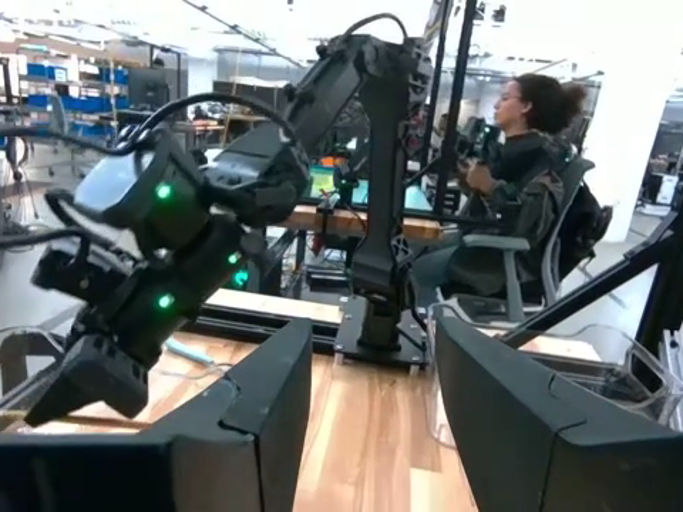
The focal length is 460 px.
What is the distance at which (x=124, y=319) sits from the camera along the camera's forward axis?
1.059 feet

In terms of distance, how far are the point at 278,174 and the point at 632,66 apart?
5307 millimetres

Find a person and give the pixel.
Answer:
[520,157]

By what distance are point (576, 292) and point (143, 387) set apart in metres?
0.538

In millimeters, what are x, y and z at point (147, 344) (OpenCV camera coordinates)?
(-140, 64, 329)

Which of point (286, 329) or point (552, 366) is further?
point (552, 366)

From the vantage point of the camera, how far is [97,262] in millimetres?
322

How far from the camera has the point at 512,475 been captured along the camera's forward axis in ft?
0.232

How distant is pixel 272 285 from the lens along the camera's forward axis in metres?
2.207

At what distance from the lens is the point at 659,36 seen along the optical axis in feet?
14.269

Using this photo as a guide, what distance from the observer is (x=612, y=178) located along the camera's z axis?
15.482 ft

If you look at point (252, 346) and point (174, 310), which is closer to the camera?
point (174, 310)

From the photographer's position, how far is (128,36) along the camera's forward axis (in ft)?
16.447

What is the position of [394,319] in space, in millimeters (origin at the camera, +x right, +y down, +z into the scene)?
(74, 89, 650)

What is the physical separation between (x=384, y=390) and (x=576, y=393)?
54.4 cm

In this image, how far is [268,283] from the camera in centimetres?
212.0

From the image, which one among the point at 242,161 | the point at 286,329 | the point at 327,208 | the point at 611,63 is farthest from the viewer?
the point at 611,63

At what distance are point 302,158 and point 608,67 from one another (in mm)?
5249
